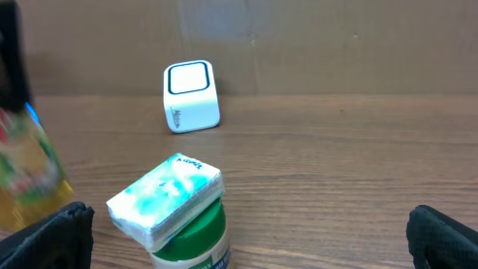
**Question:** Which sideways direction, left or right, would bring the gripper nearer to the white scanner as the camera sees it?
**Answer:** Left.

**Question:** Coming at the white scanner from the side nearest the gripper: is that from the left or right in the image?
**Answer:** Right.

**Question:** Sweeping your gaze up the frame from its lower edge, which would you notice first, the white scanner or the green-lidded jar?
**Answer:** The green-lidded jar.

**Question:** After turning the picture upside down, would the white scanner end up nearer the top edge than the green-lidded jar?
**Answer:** No.

